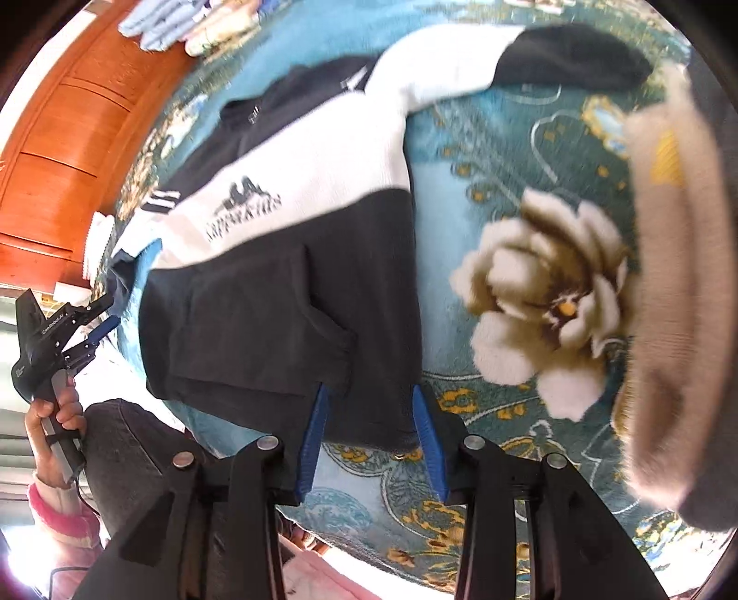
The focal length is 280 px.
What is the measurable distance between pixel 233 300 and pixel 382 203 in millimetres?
176

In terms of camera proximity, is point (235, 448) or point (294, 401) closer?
point (294, 401)

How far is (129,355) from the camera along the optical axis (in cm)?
42.0

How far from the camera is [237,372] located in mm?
254

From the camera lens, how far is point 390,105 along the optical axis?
0.21 metres

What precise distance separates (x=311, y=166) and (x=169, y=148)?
1.885ft

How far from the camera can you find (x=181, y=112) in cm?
50.6

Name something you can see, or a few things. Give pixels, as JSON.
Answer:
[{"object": "beige bulk", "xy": [668, 276]}]

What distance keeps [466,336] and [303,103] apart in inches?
12.20

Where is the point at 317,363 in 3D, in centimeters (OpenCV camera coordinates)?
(-3.9, 3.4, 21.2)

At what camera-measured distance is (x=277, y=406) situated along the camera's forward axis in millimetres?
235

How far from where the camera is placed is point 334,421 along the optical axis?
211mm

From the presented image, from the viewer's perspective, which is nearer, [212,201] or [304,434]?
[304,434]

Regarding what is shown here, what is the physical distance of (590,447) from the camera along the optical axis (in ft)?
0.46

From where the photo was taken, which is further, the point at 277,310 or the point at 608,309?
the point at 277,310

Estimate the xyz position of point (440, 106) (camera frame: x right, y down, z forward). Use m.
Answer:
(0.072, -0.211, 0.218)

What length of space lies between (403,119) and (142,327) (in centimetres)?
42.4

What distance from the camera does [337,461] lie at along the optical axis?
22.3 cm
